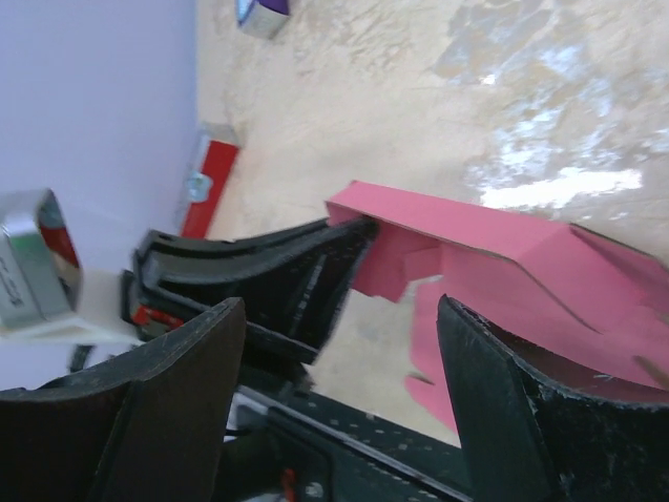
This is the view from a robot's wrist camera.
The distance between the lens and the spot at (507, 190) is 25 centimeters.
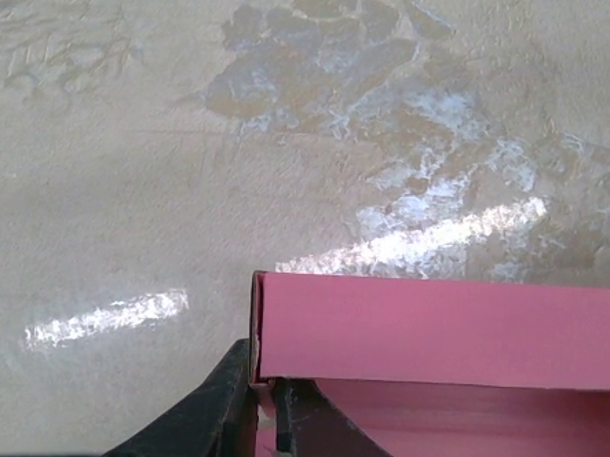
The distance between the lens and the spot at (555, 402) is 18 centimeters.
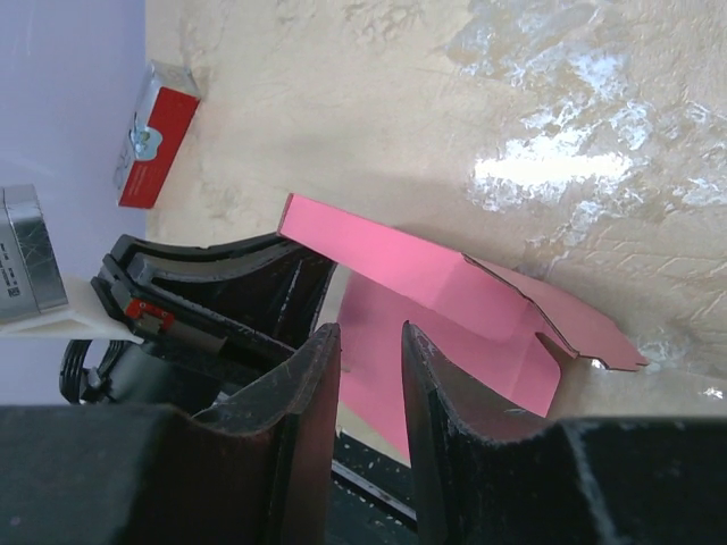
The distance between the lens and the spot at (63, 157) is 55 centimeters.
